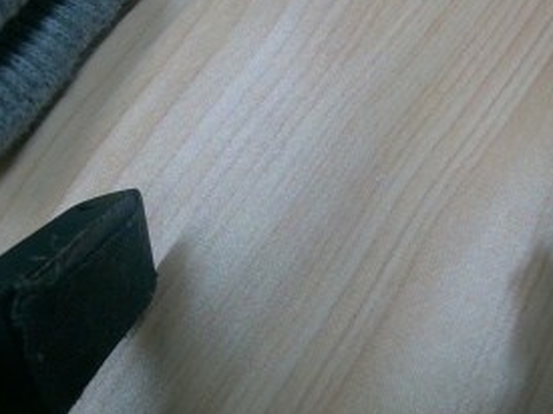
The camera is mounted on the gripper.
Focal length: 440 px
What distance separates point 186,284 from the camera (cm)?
Around 9.8 centimeters.
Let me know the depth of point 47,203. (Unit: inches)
The camera is 4.3 inches from point 47,203.
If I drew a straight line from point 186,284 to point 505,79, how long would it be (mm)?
96 millimeters
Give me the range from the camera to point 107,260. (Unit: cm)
Looks like 7.4 centimeters.
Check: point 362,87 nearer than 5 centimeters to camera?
no
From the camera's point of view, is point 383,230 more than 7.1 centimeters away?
yes
